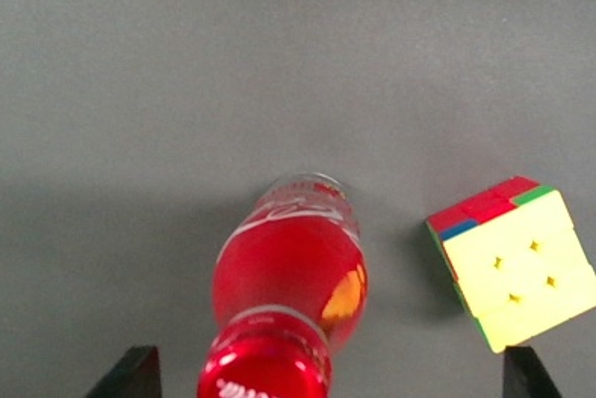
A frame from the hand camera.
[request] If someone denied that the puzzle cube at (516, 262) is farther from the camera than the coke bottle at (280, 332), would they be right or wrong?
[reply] Wrong
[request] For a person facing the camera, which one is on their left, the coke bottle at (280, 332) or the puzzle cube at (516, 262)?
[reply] The puzzle cube
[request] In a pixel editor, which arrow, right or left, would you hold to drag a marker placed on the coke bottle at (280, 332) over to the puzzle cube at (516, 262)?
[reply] Right
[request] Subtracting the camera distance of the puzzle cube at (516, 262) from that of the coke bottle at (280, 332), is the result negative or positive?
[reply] Negative
